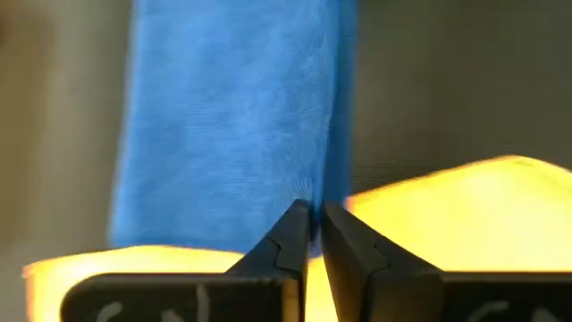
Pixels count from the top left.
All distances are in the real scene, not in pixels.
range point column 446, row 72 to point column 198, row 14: 14.9 cm.
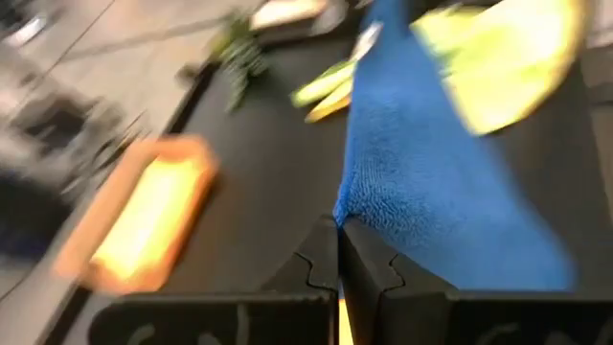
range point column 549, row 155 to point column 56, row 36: 522.8 cm.
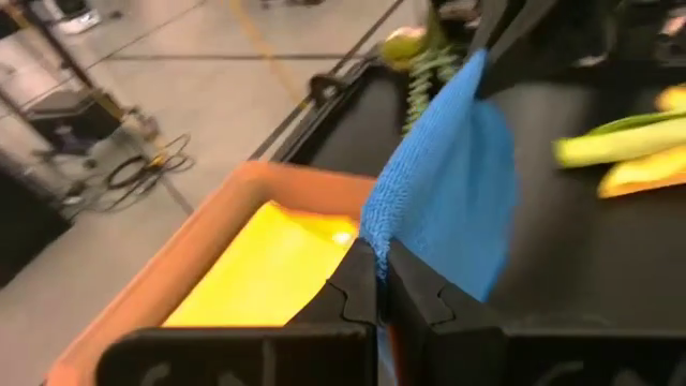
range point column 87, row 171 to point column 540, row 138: 270.4 cm.
